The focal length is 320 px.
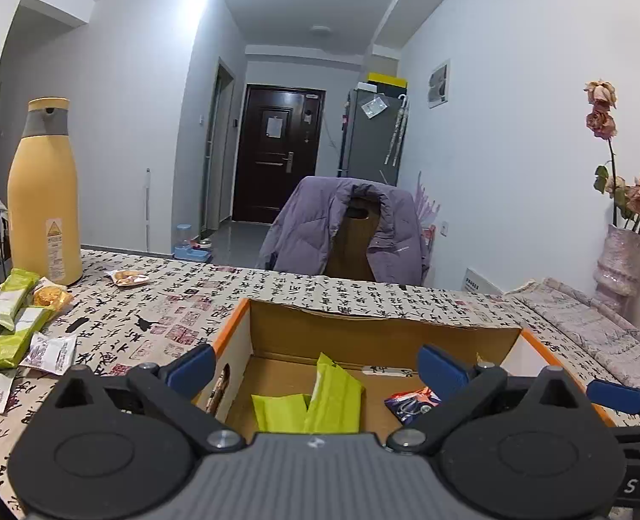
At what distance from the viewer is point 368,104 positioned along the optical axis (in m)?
2.700

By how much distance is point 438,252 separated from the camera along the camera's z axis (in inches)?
73.86

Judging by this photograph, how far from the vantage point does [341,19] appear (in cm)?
274.9

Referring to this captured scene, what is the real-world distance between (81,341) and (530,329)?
0.691 meters

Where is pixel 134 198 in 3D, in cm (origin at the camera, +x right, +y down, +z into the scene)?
(-158.6, -54.0, 235.8)

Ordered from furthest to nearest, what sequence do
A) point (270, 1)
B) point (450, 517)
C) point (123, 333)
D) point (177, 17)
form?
point (270, 1) > point (177, 17) > point (123, 333) > point (450, 517)

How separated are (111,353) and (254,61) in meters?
4.764

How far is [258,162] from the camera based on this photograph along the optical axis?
173.73 inches

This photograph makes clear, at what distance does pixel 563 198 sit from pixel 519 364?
88.3cm

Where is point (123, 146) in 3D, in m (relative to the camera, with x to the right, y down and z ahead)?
(-1.682, -0.986, 2.219)

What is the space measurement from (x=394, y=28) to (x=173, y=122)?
2.307 m

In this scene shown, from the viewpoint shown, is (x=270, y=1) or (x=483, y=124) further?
(x=270, y=1)

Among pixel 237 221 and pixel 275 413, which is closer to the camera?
pixel 275 413

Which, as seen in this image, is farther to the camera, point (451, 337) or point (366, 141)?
point (366, 141)

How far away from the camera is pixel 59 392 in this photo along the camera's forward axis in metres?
0.062

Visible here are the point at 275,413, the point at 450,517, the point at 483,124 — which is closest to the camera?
the point at 450,517

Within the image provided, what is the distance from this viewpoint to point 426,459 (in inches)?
1.99

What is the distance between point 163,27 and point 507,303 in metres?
3.050

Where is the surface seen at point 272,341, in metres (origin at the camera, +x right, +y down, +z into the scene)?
(-0.050, 0.086, 0.324)

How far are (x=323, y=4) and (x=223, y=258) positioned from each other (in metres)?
2.784

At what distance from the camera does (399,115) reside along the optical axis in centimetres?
272.8

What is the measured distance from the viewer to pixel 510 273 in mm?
1138

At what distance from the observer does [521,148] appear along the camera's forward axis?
1.082 meters
